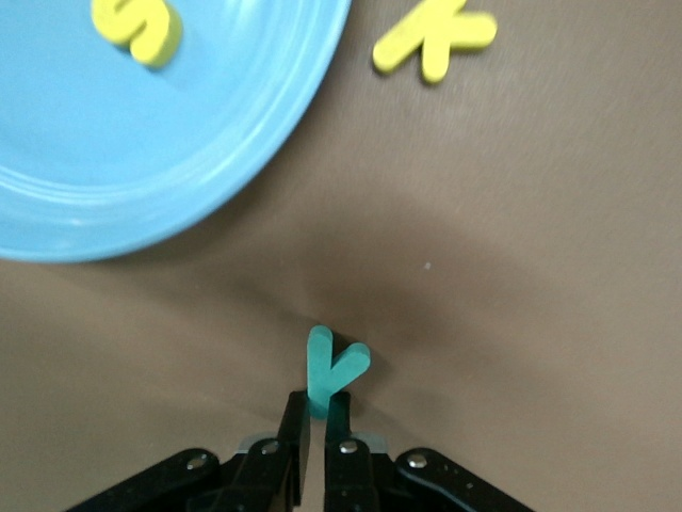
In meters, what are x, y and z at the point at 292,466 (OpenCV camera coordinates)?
(-0.016, 0.062, 0.123)

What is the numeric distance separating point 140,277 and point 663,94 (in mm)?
187

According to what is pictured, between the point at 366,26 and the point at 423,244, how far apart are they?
7.3 cm

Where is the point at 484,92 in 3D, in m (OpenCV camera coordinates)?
(0.045, -0.054, 0.131)

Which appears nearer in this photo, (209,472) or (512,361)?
(209,472)

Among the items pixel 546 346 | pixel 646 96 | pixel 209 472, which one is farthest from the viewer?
pixel 546 346

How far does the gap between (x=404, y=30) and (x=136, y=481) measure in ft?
0.469

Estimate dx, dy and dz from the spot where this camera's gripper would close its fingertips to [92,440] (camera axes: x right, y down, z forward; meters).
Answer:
(-0.097, 0.014, 0.010)

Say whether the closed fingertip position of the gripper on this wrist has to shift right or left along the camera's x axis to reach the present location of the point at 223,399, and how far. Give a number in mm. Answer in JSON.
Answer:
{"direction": "left", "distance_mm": 38}

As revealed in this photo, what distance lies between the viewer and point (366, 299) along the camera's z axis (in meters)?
0.150

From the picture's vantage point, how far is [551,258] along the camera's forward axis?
141 millimetres

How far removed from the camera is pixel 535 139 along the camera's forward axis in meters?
0.133

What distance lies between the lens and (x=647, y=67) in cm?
12.6

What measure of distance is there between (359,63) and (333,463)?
0.119 meters

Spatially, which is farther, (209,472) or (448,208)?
(448,208)

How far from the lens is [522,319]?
0.481 feet

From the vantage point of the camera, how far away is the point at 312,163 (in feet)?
0.460

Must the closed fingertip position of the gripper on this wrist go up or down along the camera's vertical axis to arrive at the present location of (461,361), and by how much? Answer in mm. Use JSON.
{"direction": "up", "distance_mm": 25}

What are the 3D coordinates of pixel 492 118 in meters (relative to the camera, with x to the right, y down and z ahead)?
(0.048, -0.046, 0.133)

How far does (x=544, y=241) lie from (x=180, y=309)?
0.134 metres

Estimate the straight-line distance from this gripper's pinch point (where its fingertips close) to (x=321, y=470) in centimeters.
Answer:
2.5

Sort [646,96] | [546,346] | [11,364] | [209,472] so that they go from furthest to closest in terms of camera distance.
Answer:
[11,364]
[546,346]
[646,96]
[209,472]

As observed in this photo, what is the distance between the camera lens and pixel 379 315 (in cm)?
15.0

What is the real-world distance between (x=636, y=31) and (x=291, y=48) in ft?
0.342

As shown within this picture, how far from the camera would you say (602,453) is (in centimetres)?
15.6

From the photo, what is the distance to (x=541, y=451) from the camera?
15.8 centimetres

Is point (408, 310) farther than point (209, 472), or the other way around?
point (408, 310)
